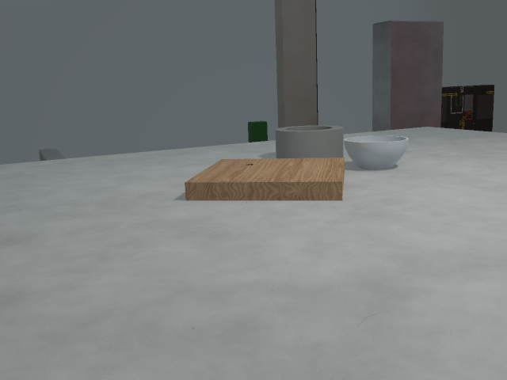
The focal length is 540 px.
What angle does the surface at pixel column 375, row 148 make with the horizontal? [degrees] 79
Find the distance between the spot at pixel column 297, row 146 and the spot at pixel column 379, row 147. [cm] 15.5
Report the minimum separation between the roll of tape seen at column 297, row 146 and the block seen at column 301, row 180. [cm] 9.6
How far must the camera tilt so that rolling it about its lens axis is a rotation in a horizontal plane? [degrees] 79
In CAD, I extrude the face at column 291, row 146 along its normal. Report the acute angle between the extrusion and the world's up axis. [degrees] 90
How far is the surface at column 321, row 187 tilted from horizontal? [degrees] 90
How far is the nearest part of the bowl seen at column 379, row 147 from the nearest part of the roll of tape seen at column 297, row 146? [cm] 5.0
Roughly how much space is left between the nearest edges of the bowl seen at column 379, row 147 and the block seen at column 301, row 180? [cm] 1.9
